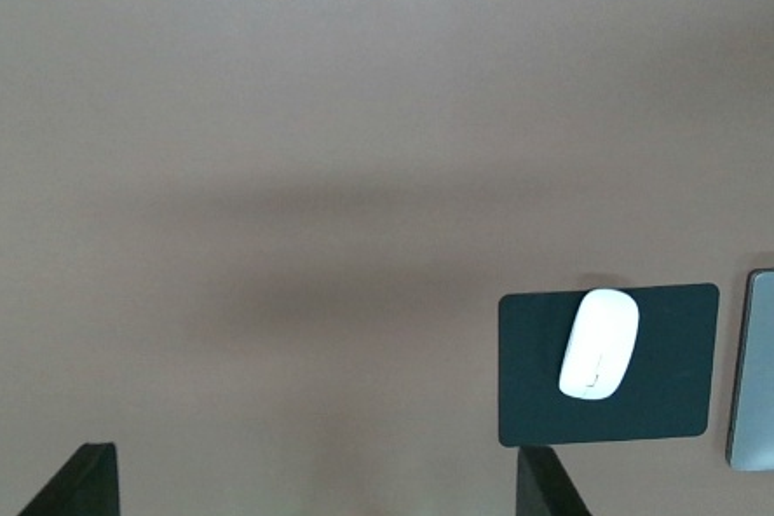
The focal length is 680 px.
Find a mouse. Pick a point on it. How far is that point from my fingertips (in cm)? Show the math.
Where the fingertips would meet: pixel (318, 460), depth ≈ 16.4 cm
Mouse: pixel (605, 326), depth ≈ 62.2 cm
Ahead = object depth - fingertip depth = 62.2 - 16.4 = 45.8 cm
Right of the fingertips ≈ 23.6 cm
Down from the fingertips ≈ 5.1 cm
Distance = sqrt(ahead^2 + right^2 + down^2) = sqrt(45.8^2 + 23.6^2 + 5.1^2) = 51.8 cm
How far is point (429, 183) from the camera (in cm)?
59.9
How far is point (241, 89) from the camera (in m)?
0.575
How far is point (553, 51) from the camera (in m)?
0.568
